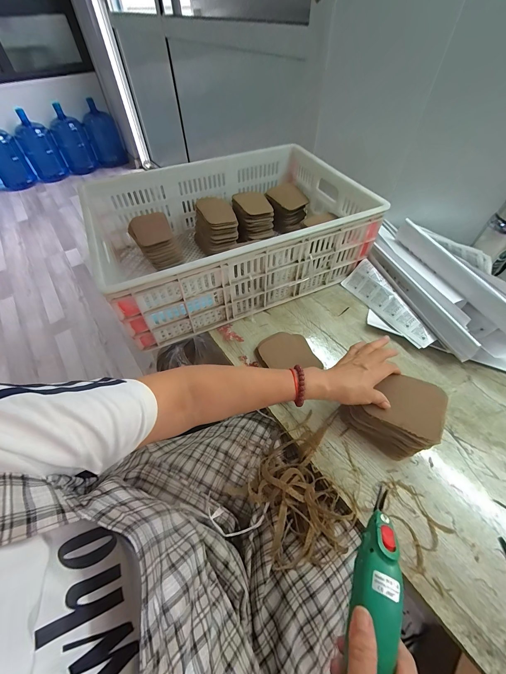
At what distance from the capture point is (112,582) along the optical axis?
19.1cm

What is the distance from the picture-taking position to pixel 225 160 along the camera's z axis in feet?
2.455

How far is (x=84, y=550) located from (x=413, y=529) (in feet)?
1.378

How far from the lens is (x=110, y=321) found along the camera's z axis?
144.2cm

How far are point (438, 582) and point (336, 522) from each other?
135 mm

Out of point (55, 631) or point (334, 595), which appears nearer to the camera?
point (55, 631)

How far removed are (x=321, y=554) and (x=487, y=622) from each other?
20.2cm

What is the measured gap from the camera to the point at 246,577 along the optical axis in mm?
367

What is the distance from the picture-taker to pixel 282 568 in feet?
1.217

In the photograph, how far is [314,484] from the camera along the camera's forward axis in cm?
42.2

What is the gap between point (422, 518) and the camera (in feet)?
1.283

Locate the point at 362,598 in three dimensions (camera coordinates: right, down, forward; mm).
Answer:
(103, 247, 252)

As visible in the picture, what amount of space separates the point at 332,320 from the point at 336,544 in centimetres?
42.4

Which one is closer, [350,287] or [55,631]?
[55,631]

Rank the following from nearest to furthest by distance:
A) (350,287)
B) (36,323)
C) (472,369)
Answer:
(472,369), (350,287), (36,323)

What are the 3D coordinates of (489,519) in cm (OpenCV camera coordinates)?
(34.5, 26.6, 39.0)

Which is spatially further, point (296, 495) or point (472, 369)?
point (472, 369)

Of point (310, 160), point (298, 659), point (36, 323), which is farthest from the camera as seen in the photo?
point (36, 323)

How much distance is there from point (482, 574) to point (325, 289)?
56.7 cm

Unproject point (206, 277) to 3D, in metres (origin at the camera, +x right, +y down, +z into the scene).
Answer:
(-0.087, -0.112, 0.497)

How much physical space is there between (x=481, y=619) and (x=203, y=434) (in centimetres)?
46.1

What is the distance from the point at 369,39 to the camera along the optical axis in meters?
0.686

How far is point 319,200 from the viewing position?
0.773 m
